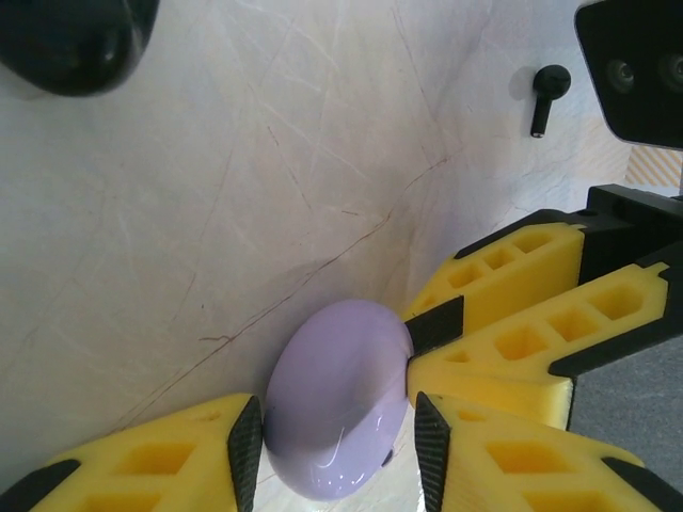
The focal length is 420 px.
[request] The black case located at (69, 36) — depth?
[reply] It's roughly 4.9 cm from the lens.
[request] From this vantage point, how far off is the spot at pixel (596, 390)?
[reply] About 8.5 cm from the camera.
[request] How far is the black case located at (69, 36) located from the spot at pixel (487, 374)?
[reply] Best guess: 9.6 cm.
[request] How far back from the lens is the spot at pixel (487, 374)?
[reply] Roughly 9.4 cm.
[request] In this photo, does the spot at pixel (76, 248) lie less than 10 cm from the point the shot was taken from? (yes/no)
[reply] yes
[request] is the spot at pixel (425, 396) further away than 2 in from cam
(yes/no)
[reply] yes
